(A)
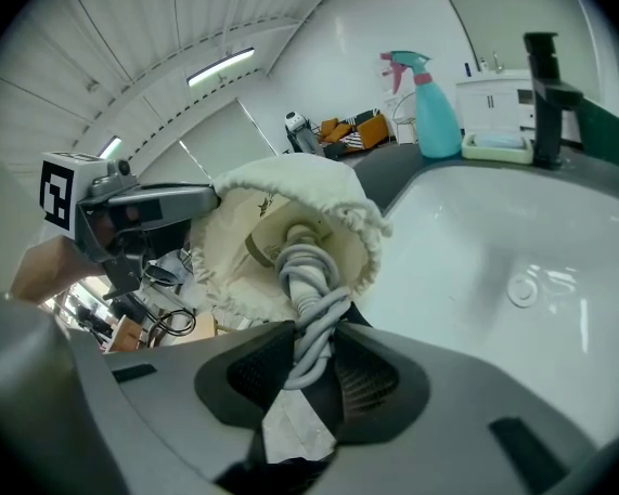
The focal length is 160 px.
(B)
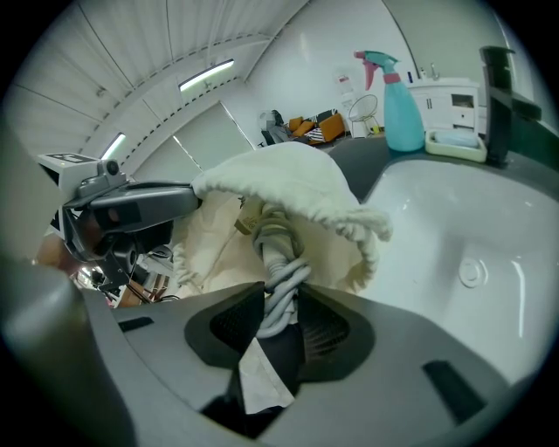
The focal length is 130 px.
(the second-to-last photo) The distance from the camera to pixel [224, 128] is 323 centimeters.
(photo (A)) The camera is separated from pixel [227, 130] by 328 centimeters.
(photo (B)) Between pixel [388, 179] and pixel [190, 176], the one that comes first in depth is pixel [388, 179].
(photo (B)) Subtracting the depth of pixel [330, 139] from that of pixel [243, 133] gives 137 centimeters.
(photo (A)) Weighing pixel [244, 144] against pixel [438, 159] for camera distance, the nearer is pixel [438, 159].
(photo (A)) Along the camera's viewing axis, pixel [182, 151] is 299 centimeters out.
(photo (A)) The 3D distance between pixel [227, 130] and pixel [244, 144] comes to 56 centimeters.
